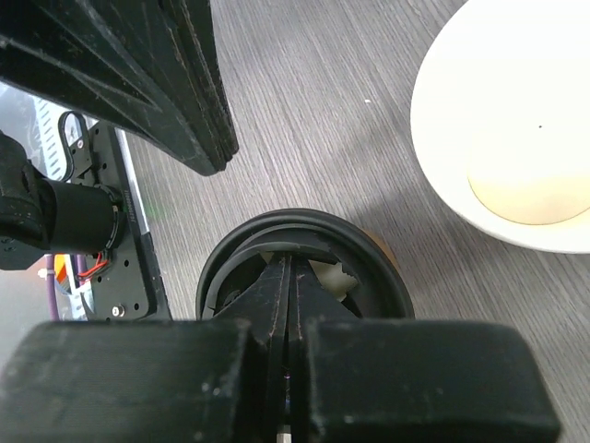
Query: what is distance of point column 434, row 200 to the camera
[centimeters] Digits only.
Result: 21.4
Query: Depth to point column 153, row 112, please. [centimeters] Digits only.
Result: 11.4
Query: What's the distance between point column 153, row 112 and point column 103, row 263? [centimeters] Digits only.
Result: 25.8
